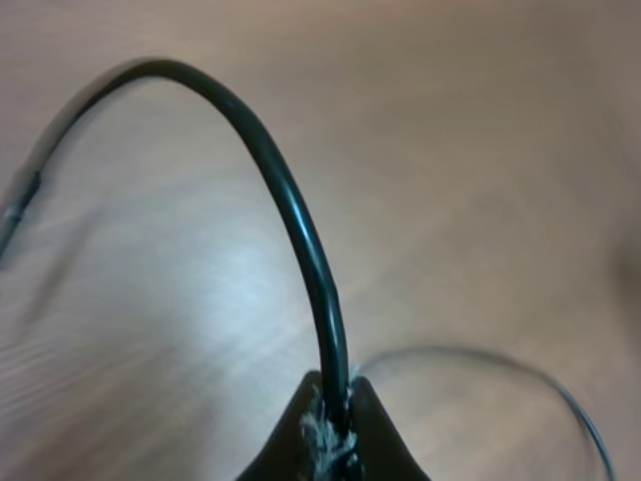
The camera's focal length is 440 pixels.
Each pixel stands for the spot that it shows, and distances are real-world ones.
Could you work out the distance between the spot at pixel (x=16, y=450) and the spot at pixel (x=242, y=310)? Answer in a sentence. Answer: The real-world distance between the spot at pixel (x=16, y=450) and the spot at pixel (x=242, y=310) is approximately 132 millimetres.
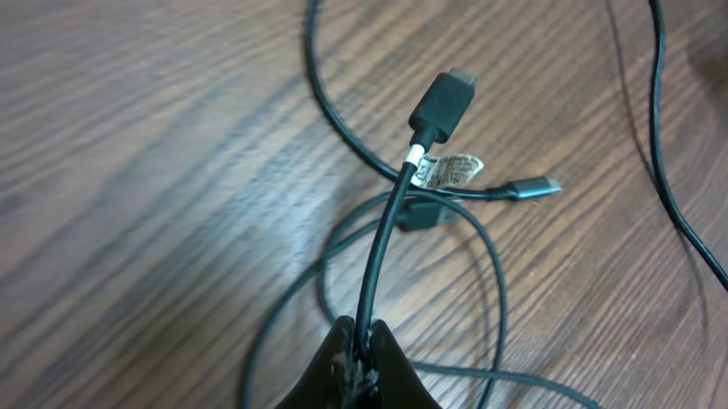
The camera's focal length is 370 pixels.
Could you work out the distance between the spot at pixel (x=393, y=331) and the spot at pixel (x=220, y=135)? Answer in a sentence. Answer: The real-world distance between the spot at pixel (x=393, y=331) and the spot at pixel (x=220, y=135) is approximately 112 millimetres.
